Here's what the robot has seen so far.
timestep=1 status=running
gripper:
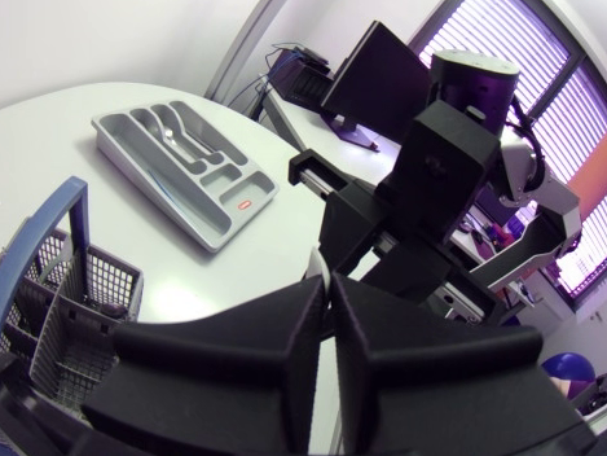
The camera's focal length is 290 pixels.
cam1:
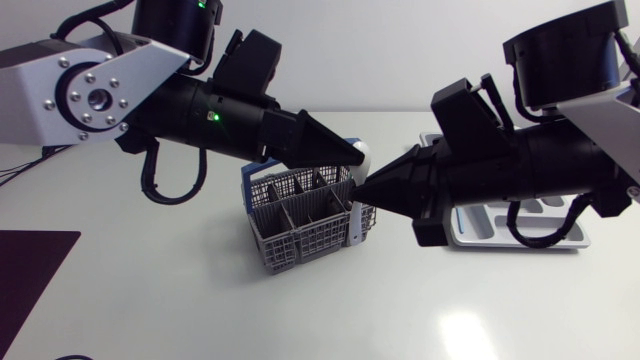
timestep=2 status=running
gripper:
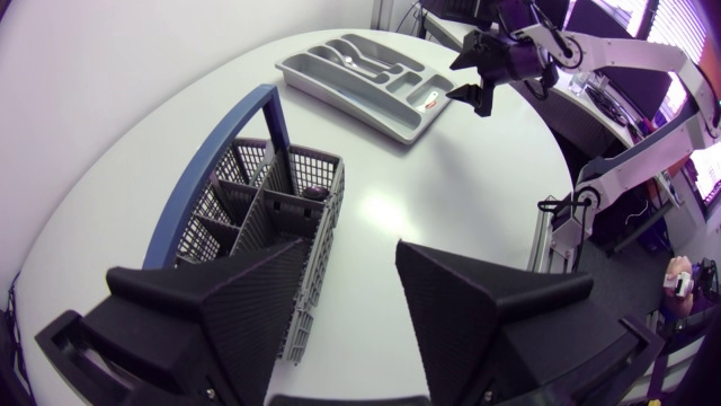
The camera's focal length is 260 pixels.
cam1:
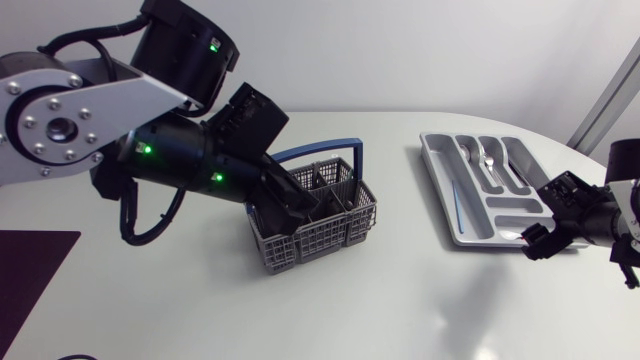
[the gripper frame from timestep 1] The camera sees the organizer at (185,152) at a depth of 61.5 cm.
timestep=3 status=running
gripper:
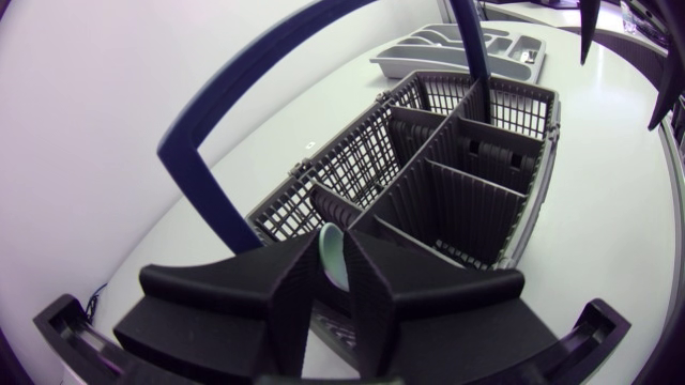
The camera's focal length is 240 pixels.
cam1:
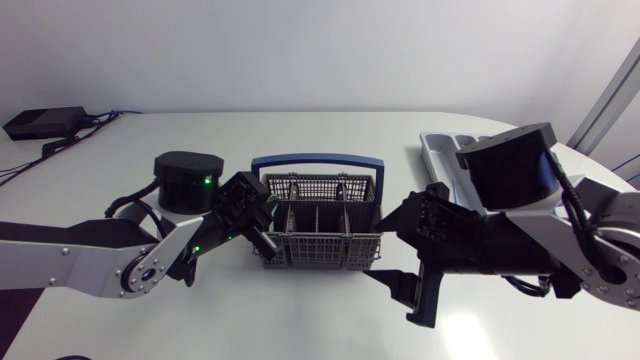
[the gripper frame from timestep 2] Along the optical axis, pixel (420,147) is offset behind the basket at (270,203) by 19.9 cm.
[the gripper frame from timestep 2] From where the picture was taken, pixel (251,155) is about 31.2 cm away.
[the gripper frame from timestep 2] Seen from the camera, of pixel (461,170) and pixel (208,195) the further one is pixel (461,170).
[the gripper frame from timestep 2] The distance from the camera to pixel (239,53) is 67.6 cm.
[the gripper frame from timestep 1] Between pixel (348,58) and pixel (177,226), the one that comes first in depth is pixel (177,226).
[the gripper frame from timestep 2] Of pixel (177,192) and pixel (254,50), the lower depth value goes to pixel (177,192).
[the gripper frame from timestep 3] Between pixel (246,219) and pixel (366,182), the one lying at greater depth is pixel (366,182).
